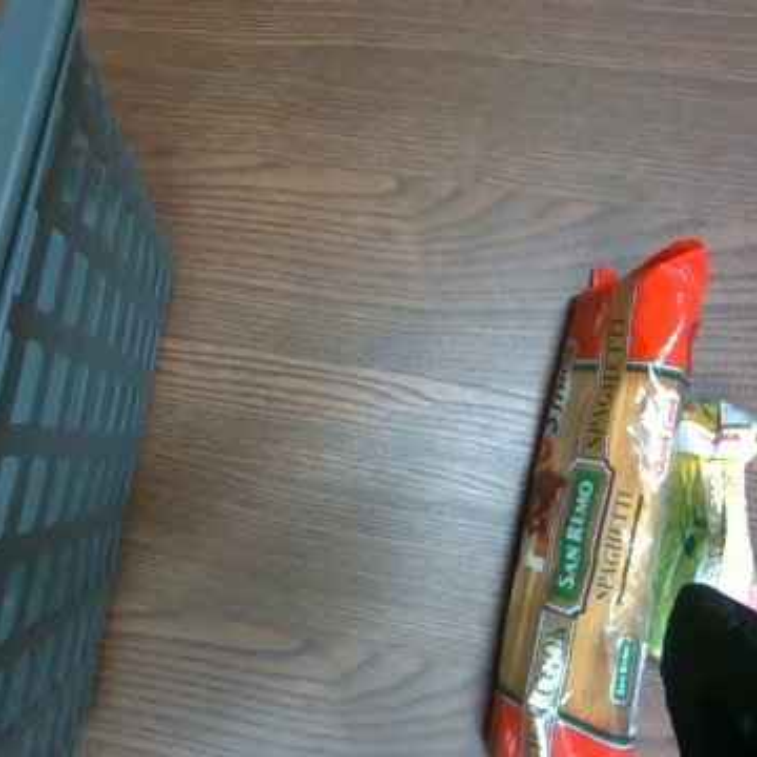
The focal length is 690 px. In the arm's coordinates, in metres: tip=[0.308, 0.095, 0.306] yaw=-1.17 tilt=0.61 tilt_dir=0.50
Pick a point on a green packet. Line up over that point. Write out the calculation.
Green packet: at (722, 438)
Going straight down, the gripper lands at: (331, 517)
Gap right in the image ~ 0.200 m
Gap up in the image ~ 0.043 m
Image right, in the arm's axes = (cos(yaw), sin(yaw)) = (cos(-1.17), sin(-1.17)) = (0.390, -0.921)
Image up, in the arm's axes = (-sin(yaw), cos(yaw)) = (0.921, 0.390)
Move = gap right * image right + gap up * image up = 0.200 * (0.390, -0.921) + 0.043 * (0.921, 0.390) = (0.118, -0.167) m
Goal = tip + move = (0.308, 0.095) + (0.118, -0.167) = (0.426, -0.072) m
Distance to move = sqrt(0.118**2 + (-0.167)**2) = 0.204 m
Lined up to begin with (within 0.02 m)? 0.204 >= 0.02, so no
